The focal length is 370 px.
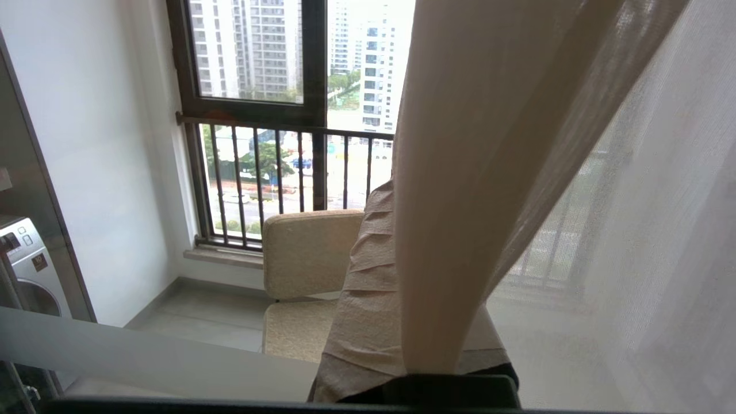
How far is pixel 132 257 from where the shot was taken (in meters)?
1.793

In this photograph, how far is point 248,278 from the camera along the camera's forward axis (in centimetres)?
204.5

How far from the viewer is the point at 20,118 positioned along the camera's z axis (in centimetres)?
126.9

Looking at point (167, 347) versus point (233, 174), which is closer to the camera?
point (167, 347)

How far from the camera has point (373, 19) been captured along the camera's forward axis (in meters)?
1.560

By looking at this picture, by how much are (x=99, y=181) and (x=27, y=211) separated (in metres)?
0.269

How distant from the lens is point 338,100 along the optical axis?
173.4 centimetres

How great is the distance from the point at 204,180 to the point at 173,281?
2.005 feet

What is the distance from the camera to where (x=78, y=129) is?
1448 millimetres

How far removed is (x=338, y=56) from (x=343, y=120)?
0.283 meters

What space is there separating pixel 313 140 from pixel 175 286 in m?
1.182

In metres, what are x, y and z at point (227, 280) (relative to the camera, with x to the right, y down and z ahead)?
(-0.813, 0.369, 2.072)

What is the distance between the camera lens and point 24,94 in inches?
49.21

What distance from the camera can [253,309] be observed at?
6.814ft

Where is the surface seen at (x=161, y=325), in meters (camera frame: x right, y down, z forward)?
(-1.119, 0.583, 1.955)

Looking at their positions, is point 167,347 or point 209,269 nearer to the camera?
point 167,347

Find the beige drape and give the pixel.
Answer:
(460, 173)

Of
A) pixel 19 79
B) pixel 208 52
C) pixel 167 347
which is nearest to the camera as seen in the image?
pixel 167 347

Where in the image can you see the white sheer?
(661,229)
